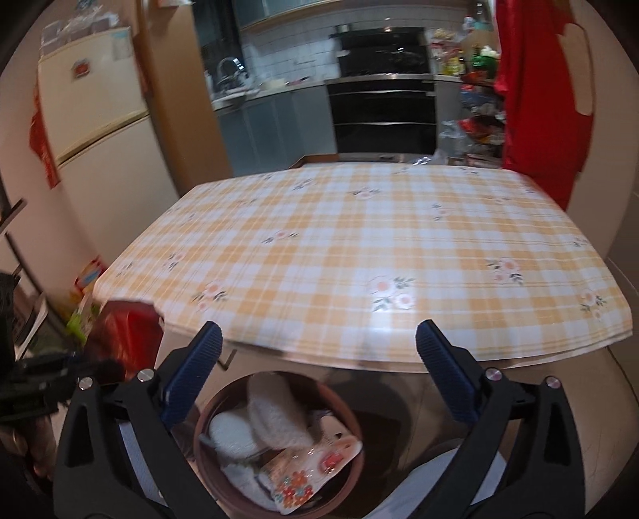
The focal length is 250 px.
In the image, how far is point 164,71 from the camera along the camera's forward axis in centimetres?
67.9

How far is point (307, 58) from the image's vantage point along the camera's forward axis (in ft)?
6.56

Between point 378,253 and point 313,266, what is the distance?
0.10 meters

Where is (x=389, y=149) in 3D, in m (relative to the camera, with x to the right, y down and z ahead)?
(0.600, -0.925, 1.939)

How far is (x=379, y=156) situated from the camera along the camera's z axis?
200.9 cm

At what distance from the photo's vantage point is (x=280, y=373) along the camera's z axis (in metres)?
0.35

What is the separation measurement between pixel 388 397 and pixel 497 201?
0.60 meters

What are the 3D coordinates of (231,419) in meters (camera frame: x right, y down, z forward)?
(-0.137, 0.252, 0.299)

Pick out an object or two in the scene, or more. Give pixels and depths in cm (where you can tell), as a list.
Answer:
- flowered wrapper (308, 475)
- bubble wrap (276, 415): 27.9 cm
- brown bin (208, 415): 30.4 cm

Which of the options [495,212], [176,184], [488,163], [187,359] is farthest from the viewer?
[488,163]

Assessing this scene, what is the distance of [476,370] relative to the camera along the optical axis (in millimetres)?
68

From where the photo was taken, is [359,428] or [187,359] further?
[359,428]

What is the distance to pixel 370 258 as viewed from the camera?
370 mm

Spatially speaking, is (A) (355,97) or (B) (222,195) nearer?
(B) (222,195)

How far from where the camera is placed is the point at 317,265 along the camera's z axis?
1.239 ft

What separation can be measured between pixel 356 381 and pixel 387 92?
1.96 m

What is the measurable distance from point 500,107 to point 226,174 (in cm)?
158.8

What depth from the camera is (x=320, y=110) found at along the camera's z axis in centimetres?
188.1
